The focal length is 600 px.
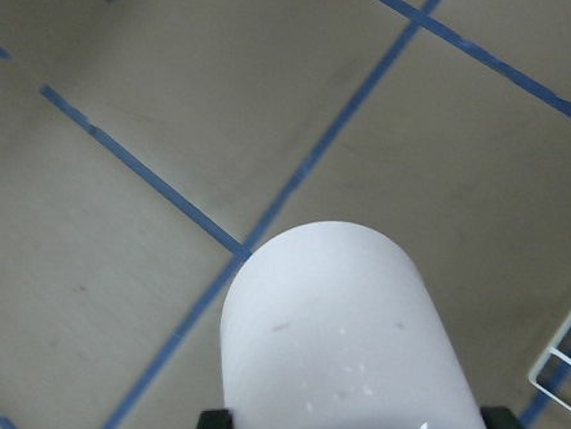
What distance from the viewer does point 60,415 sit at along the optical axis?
0.501 m

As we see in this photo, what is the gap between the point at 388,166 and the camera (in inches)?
18.39

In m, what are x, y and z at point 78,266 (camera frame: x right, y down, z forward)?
(-0.178, 0.045, 0.522)

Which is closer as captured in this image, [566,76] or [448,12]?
[566,76]

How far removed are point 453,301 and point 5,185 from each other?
1.338ft

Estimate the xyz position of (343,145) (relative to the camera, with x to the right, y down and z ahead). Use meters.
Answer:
(0.047, -0.055, 0.480)

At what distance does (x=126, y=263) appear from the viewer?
1.675 ft

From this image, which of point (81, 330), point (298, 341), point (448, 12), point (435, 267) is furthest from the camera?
point (81, 330)

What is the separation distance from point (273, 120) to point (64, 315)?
24.4 centimetres

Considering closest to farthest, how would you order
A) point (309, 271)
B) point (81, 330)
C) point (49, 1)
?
point (309, 271) → point (81, 330) → point (49, 1)

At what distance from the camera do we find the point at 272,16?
51.7 centimetres

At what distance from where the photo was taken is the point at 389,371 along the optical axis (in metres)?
0.135

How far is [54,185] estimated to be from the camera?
543 mm

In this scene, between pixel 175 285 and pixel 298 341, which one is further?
pixel 175 285

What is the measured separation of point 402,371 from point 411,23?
40.4 centimetres

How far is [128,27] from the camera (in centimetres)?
55.3

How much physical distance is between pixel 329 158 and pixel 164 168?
14.3 cm

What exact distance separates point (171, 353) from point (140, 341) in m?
0.029

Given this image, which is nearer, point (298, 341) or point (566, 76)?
point (298, 341)

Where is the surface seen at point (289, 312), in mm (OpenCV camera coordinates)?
(1, 26, 158)

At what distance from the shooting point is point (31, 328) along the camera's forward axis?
523 millimetres

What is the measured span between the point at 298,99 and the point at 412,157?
0.107 m

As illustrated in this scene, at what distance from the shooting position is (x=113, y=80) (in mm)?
547
